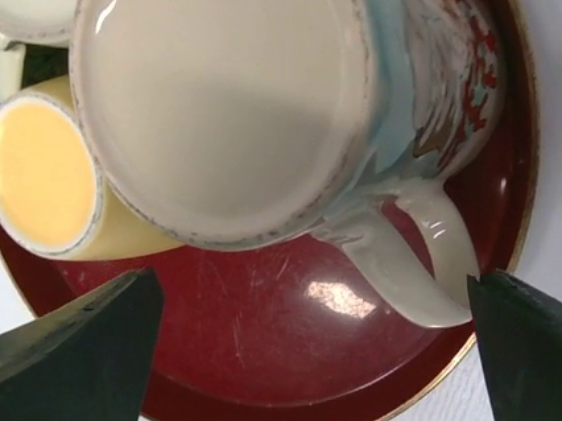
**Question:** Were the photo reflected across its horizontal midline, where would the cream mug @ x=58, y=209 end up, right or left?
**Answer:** Left.

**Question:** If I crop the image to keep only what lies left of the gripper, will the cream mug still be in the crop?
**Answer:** Yes.

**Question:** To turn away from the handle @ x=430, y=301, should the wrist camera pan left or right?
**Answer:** Left.

